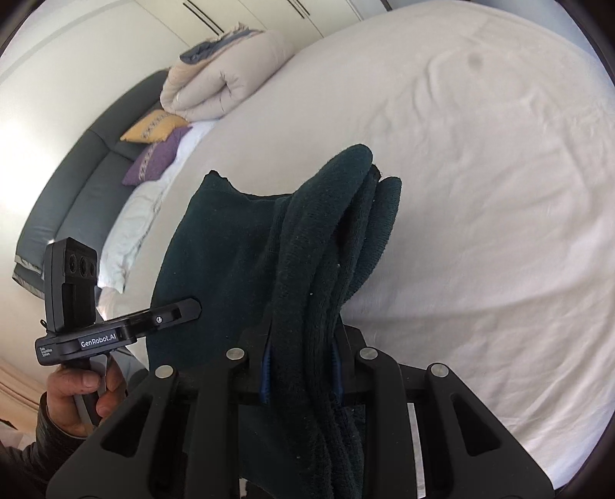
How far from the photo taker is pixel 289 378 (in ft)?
0.27

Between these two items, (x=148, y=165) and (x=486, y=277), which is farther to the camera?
(x=148, y=165)

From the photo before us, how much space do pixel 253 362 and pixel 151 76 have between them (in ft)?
7.17

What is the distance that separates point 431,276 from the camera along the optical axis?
16.0 cm

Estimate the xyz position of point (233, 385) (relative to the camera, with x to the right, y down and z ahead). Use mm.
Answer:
(-21, 42, 64)

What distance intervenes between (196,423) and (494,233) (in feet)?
0.69

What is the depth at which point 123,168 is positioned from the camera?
43.07 inches

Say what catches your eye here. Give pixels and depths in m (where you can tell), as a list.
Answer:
- grey headboard (77, 180)
- purple cushion (156, 157): 1.014 m
- folded beige duvet (219, 83): 0.862 m
- yellow cushion (154, 129): 1.049 m
- bed (481, 192): 0.159 m

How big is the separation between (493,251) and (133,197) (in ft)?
4.36

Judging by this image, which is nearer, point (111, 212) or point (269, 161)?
point (269, 161)

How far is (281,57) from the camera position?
947 millimetres

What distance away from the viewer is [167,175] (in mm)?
988

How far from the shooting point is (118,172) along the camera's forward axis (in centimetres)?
107.3

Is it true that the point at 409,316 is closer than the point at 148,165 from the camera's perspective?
Yes

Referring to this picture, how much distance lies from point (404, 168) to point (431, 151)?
3.9 centimetres

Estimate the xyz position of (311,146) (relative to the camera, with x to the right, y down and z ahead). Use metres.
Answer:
(0.018, -0.169, 0.353)

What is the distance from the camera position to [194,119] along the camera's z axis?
3.694 feet

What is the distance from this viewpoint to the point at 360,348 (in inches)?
3.05
